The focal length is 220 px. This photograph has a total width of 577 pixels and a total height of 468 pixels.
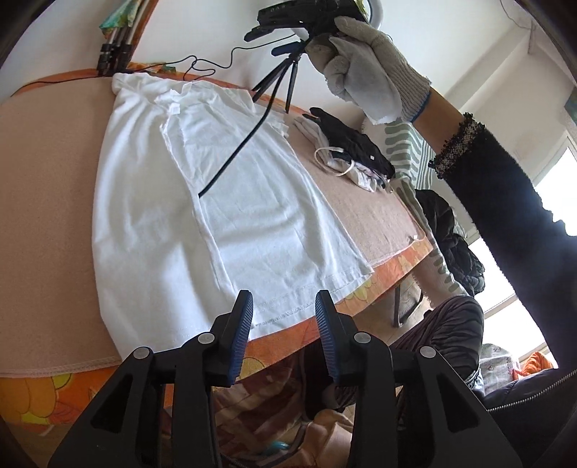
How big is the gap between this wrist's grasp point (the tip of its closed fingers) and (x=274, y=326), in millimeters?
71

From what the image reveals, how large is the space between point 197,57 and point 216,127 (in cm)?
32.7

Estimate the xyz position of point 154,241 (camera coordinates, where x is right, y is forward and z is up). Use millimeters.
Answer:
(-109, 163, -2)

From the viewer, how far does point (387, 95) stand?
0.592 feet

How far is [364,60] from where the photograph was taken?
0.538 ft

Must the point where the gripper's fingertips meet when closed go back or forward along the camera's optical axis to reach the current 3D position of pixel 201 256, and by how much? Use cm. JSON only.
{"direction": "forward", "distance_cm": 4.9}

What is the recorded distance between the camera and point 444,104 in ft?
0.52

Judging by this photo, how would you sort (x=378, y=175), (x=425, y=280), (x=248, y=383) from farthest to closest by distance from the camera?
1. (x=425, y=280)
2. (x=378, y=175)
3. (x=248, y=383)

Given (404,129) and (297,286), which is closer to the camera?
(297,286)

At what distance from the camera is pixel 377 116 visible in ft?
0.69

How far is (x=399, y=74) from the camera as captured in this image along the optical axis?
162 millimetres

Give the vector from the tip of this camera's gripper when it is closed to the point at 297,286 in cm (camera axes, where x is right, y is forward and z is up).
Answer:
(1.3, 9.1, -1.3)

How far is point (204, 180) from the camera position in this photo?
0.24 meters

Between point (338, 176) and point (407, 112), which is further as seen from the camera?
point (338, 176)

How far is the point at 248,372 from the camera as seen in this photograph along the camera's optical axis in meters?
0.15

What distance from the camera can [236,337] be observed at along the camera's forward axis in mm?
82

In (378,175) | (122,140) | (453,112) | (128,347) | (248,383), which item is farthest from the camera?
(378,175)

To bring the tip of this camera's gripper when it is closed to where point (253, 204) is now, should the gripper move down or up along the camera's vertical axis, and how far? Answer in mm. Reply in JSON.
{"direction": "up", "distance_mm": 76}

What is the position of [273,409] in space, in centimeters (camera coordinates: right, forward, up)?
(-2.9, 43.3, -42.3)

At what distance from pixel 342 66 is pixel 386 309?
100.6 centimetres

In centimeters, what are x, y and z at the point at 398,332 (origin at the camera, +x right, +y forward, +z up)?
(54.6, 89.9, -44.8)

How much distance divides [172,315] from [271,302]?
8.9 centimetres

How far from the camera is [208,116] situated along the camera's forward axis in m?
0.33

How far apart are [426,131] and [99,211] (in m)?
0.34

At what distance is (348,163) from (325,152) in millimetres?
60

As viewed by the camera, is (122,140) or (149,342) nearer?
(149,342)

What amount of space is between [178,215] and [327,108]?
81.6cm
